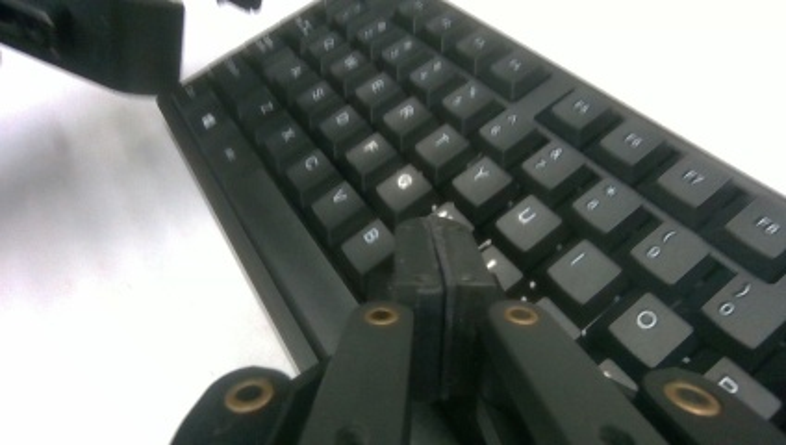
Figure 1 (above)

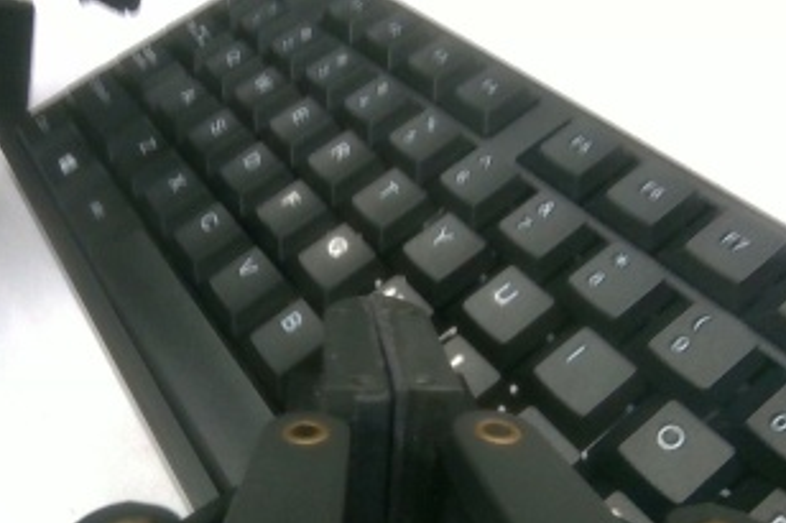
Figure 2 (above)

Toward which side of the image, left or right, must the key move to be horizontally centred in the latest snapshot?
left
